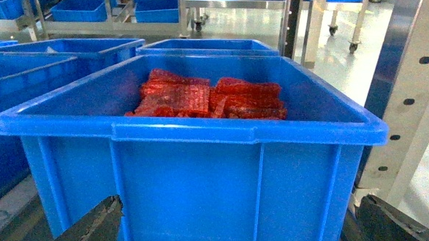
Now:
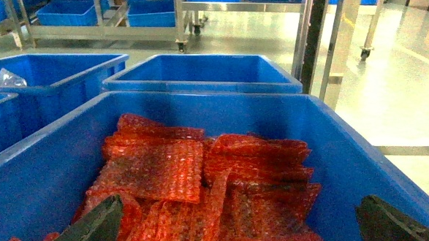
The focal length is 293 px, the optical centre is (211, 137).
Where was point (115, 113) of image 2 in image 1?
[146, 69]
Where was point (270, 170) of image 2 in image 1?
[254, 100]
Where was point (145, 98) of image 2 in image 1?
[167, 59]
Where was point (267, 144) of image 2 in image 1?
[252, 84]
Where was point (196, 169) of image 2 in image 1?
[205, 99]
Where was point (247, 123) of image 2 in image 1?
[240, 75]
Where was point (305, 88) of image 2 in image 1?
hidden
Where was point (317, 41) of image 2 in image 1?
[296, 25]
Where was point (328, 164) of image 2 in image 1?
[290, 93]
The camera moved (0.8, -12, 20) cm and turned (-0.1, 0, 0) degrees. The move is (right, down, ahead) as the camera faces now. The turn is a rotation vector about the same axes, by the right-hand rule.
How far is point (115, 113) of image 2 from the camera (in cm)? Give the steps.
Same point in image 1: (146, 69)
Lens distortion: small
Without the rotation = (146, 69) rotated by (0.1, 0, 0) degrees = (146, 68)
Disparity in y = 68 - 113 = -45 px
Pixels from centre = 68 - 137 = -69 px
Depth = (focal length * move down - pixels from centre * move ahead) / disparity = (293 * (-12) - (-69) * 20) / (-45) = (-3516 - (-1380)) / (-45) = -2136 / (-45) = 47.5 cm
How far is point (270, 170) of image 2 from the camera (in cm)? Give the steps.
Same point in image 1: (254, 100)
Lens distortion: small
Without the rotation = (254, 100) rotated by (0.1, 0, 0) degrees = (254, 99)
Disparity in y = 99 - 170 = -71 px
Pixels from centre = 99 - 137 = -38 px
Depth = (focal length * move down - pixels from centre * move ahead) / disparity = (293 * (-12) - (-38) * 20) / (-71) = (-3516 - (-760)) / (-71) = -2756 / (-71) = 38.8 cm
